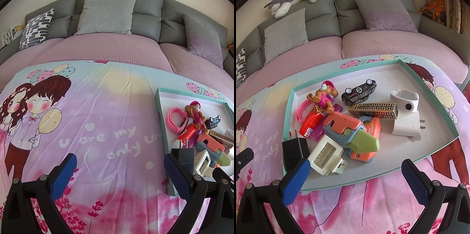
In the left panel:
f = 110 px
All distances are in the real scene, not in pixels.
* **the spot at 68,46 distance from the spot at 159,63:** 47 centimeters.
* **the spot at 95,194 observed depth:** 14 centimeters.
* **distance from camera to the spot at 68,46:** 47 centimeters.
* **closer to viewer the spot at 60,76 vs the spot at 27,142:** The spot at 27,142.
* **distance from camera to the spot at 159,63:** 41 centimeters.
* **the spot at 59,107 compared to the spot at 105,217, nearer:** The spot at 105,217.
